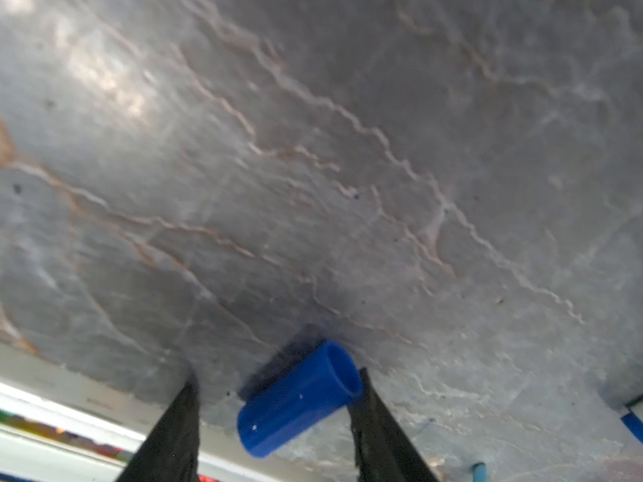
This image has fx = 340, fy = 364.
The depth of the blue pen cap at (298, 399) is 86 mm.
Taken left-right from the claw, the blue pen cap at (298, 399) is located 6 mm right.
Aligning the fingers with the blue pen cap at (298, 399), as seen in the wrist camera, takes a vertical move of 9 mm up.
